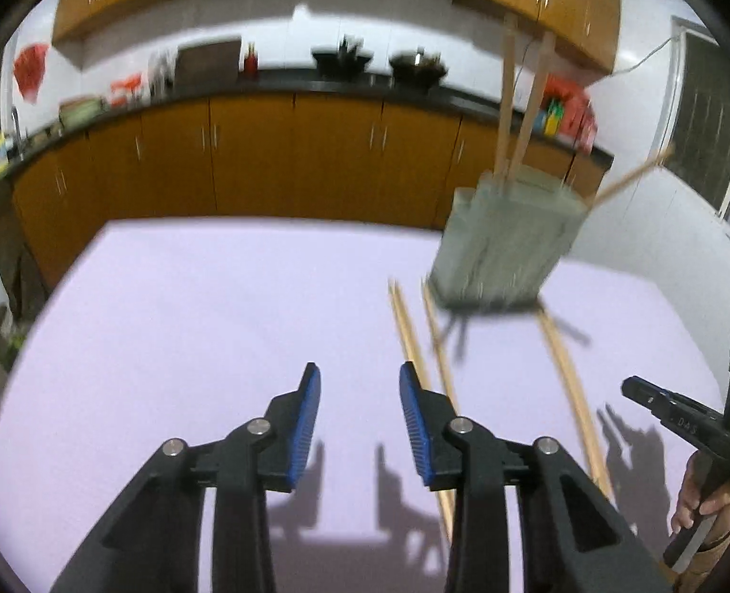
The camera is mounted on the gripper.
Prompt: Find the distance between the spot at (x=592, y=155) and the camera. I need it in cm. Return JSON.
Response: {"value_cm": 126}

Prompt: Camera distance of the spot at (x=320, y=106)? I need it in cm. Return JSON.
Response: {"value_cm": 104}

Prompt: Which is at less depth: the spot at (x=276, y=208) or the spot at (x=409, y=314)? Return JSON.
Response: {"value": "spot at (x=409, y=314)"}

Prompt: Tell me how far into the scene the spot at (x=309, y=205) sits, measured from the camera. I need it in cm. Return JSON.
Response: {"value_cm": 137}

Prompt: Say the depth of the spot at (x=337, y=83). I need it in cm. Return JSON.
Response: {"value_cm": 103}

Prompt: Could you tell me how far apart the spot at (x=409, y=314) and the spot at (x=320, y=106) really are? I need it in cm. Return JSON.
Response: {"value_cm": 114}

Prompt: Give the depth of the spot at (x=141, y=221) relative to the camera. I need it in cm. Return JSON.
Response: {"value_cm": 123}

